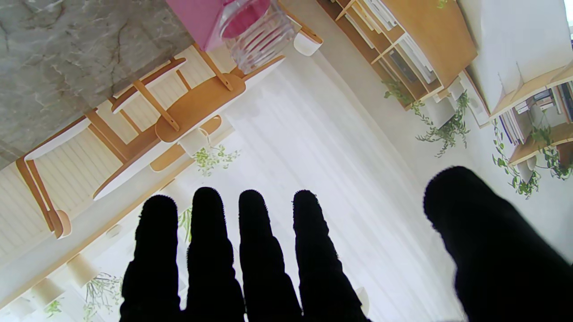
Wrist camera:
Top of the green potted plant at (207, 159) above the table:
20 cm
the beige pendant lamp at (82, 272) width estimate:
4 cm
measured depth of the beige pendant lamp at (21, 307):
38 cm
